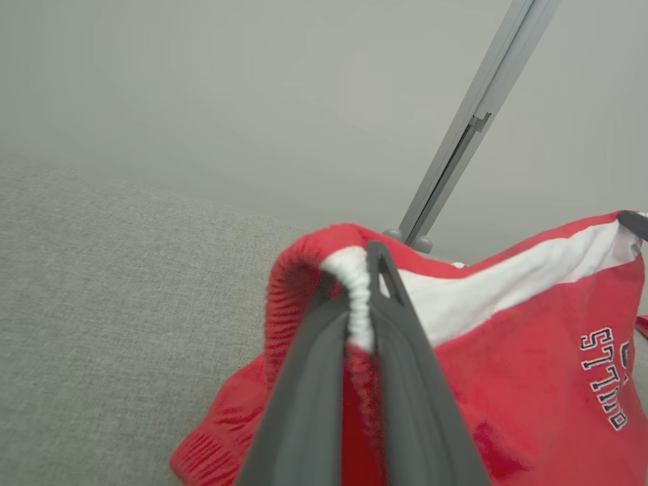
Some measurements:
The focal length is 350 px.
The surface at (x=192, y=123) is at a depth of 22.9 inches.
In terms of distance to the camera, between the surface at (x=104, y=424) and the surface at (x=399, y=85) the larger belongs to the surface at (x=399, y=85).
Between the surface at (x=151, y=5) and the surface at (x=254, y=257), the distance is 17.2 inches.
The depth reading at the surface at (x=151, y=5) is 19.4 inches.
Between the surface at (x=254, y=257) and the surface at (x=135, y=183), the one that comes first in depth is the surface at (x=254, y=257).
